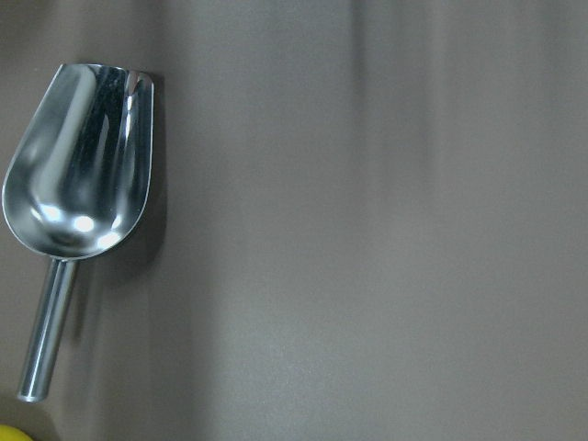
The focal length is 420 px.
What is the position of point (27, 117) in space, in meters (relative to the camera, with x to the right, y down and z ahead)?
(-0.205, -0.078, 0.324)

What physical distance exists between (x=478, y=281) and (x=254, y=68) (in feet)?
0.786

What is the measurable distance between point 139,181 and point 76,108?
0.066 metres

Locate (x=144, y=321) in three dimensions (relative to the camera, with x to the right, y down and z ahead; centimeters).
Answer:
(-11.7, 7.9, 32.9)

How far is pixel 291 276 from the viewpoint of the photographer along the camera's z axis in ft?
1.083

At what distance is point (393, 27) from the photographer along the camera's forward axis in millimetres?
325

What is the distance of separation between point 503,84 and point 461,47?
0.142 feet

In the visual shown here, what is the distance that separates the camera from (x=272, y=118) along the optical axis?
0.326 m

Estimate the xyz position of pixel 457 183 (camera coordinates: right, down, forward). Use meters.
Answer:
(0.125, -0.028, 0.329)

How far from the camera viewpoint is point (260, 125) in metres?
0.326

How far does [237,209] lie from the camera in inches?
12.91

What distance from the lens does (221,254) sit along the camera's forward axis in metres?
0.329

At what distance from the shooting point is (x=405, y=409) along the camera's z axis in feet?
1.096

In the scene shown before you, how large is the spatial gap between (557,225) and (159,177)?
0.311m

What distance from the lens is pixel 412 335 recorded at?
33.3 centimetres

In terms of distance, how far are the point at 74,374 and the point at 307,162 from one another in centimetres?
24.5

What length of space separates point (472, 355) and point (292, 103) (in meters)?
0.242

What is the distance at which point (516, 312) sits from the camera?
33.3 cm
